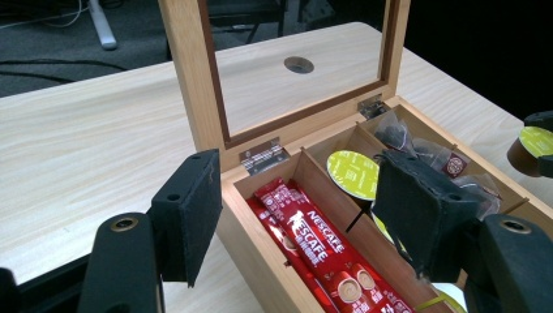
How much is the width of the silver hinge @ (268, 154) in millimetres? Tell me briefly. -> About 19 millimeters.
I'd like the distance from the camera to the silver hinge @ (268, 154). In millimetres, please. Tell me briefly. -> It's 227 millimeters away.
